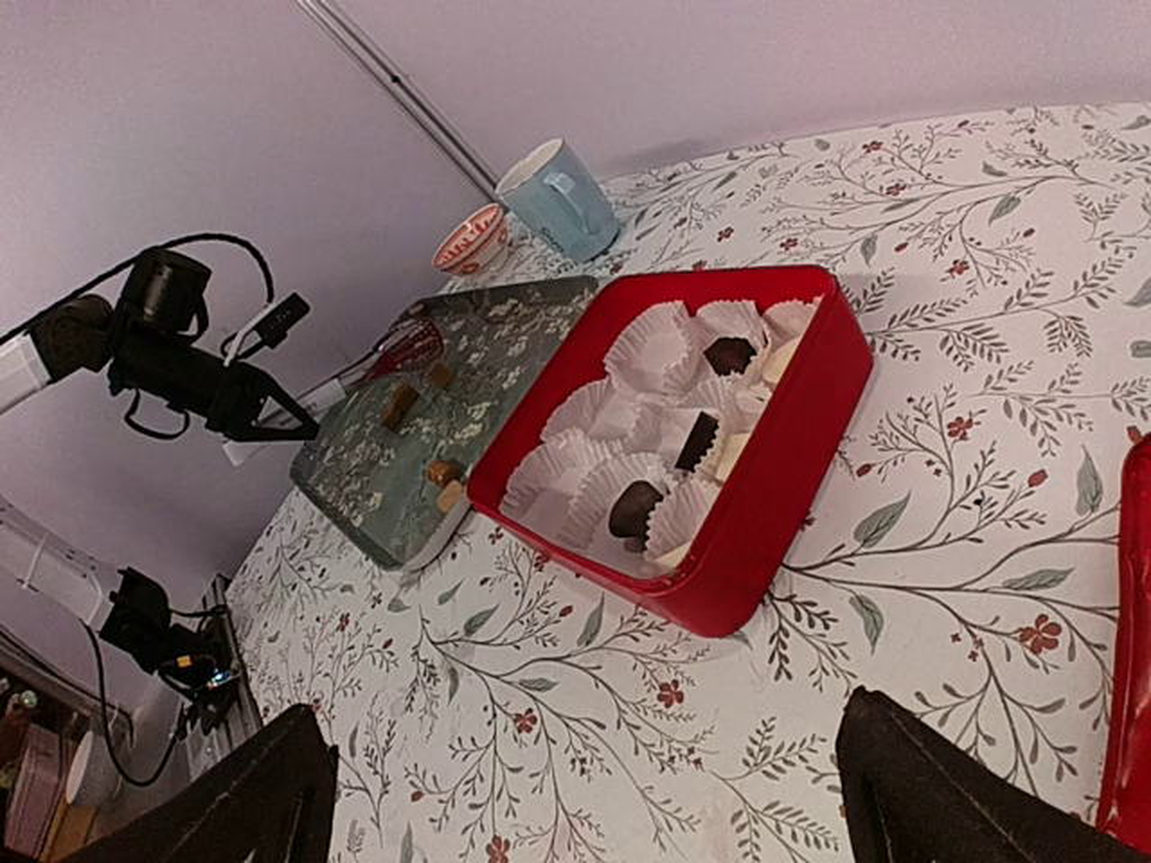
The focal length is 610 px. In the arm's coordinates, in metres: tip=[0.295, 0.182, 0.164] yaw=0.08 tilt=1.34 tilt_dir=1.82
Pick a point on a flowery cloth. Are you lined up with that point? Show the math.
Flowery cloth: pixel (517, 718)
Where the gripper would land if lowered vertically: (838, 827)
Gap right in the picture ≈ -0.157 m
Gap up in the picture ≈ 0.091 m
Picture right, in the arm's axes = (cos(yaw), sin(yaw)) = (cos(0.08), sin(0.08)) = (0.997, 0.080)
Picture up, in the arm's axes = (-sin(yaw), cos(yaw)) = (-0.080, 0.997)
Move = gap right × picture right + gap up × picture up = -0.157 × (0.997, 0.080) + 0.091 × (-0.080, 0.997) = (-0.164, 0.078) m
Goal = tip + move = (0.295, 0.182) + (-0.164, 0.078) = (0.131, 0.260) m
Distance to move = √((-0.164)² + 0.078²) = 0.182 m
Lined up (within 0.02 m)? 0.182 ≥ 0.02, so no
